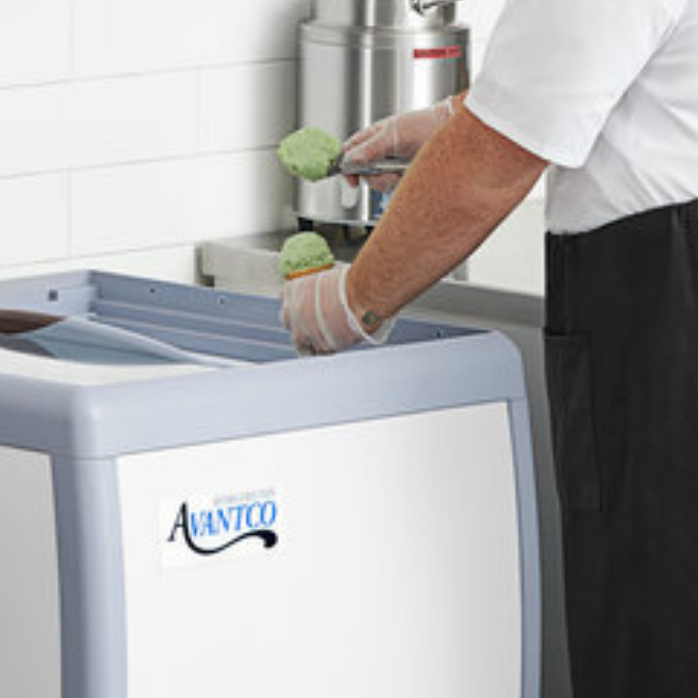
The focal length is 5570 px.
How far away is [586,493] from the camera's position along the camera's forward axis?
5.54 metres

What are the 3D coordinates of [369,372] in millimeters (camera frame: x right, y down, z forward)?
(21, 24, 5664)

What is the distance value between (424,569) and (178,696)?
15.9 inches

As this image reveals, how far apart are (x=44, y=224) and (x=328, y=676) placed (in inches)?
44.5

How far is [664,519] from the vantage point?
545 cm

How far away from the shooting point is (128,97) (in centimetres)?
671

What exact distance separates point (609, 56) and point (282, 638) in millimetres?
721

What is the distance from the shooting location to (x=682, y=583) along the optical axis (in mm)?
5458

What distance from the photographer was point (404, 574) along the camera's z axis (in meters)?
5.73

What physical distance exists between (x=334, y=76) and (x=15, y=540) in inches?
59.0

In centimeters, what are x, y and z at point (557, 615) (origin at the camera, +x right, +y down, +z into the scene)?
(24, 31, 637)

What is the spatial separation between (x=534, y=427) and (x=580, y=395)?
0.78m

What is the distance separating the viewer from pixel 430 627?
19.0 feet

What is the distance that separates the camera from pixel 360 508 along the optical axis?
5668 mm

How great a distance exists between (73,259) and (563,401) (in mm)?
1239

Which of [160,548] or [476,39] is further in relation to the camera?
[476,39]

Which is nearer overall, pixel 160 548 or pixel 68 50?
pixel 160 548

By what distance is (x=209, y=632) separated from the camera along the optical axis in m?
5.48

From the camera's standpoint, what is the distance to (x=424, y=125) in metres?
6.17

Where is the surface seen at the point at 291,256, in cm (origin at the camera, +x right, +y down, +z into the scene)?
(-7, -11, 640)
